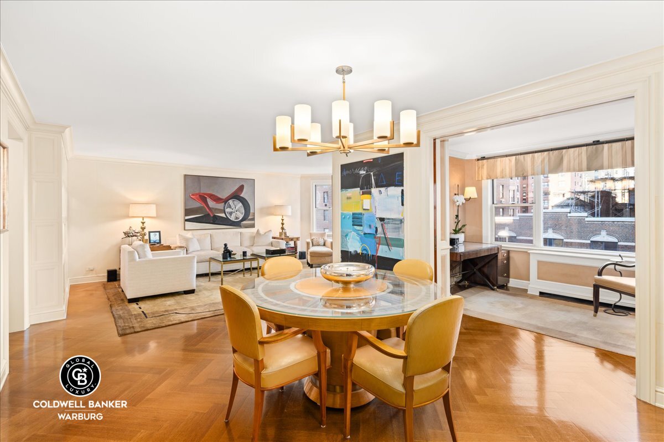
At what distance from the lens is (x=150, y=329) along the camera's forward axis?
360cm

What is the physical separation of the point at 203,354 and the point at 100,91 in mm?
2611

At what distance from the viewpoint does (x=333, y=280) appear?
2.40 m

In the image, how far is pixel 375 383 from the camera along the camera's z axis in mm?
1789

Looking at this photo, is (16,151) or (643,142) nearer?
(643,142)

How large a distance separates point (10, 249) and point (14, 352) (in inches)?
45.5

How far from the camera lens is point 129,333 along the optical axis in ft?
11.4

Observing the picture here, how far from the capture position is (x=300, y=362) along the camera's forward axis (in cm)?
193

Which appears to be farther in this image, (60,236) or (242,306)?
(60,236)

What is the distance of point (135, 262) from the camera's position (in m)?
4.66

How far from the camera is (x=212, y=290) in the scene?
5.37 m

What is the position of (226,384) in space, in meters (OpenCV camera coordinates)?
(-0.81, 1.25, 2.47)

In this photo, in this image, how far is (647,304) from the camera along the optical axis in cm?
224

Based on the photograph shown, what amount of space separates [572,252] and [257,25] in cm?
534

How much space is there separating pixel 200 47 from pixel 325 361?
7.29 ft

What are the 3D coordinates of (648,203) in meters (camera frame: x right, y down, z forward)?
(2.17, -0.12, 2.21)

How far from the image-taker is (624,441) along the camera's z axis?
1827 mm

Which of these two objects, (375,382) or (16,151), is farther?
(16,151)

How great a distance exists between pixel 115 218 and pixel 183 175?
5.19ft

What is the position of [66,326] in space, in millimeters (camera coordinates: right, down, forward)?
(-3060, 1220, 3709)

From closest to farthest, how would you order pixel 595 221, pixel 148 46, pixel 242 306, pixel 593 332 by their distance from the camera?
pixel 242 306 → pixel 148 46 → pixel 593 332 → pixel 595 221

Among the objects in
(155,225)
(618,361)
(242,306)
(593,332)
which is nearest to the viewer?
(242,306)

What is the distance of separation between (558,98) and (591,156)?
2.56m
